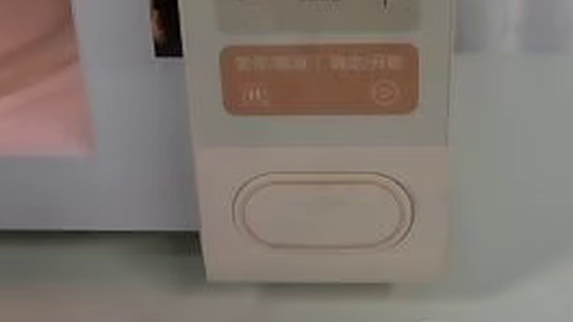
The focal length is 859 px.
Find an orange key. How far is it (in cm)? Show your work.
Position in the image: (320, 81)
Edge pixels: (224, 80), (417, 80)
Apparent span = 417 − 224 = 193 px
Actual span ≈ 5.7 cm
Distance = focal length × actual span / apparent span = 859 × 5.7 / 193 = 25.4 cm
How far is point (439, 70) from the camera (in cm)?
25.0
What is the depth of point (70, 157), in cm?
29.9
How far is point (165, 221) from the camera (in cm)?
30.7
